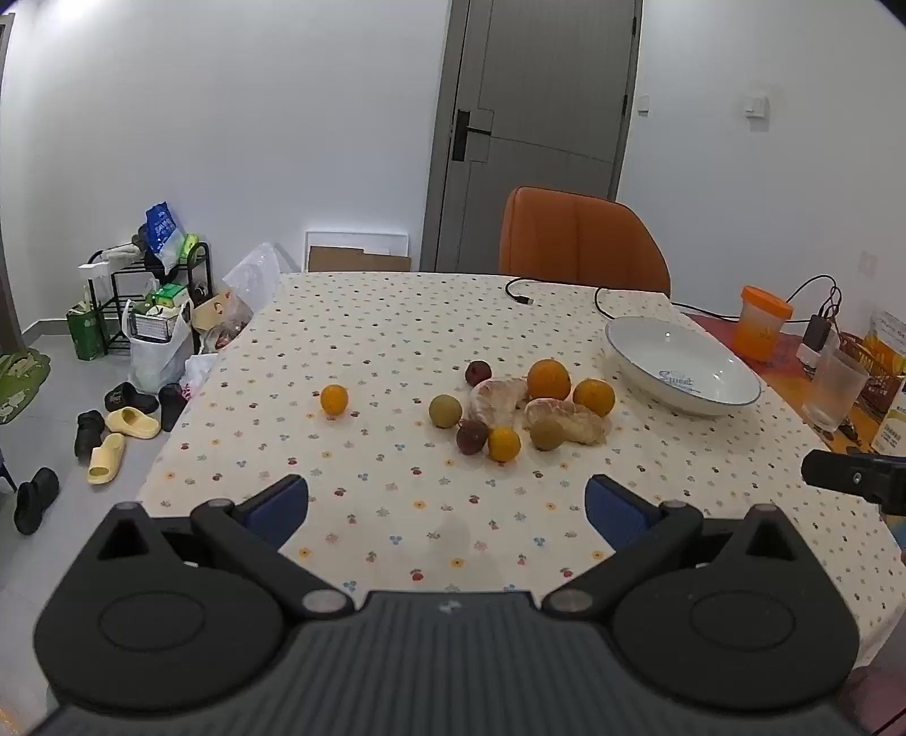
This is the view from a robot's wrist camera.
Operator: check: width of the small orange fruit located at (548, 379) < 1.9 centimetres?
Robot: nope
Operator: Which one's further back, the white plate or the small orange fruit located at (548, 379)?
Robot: white plate
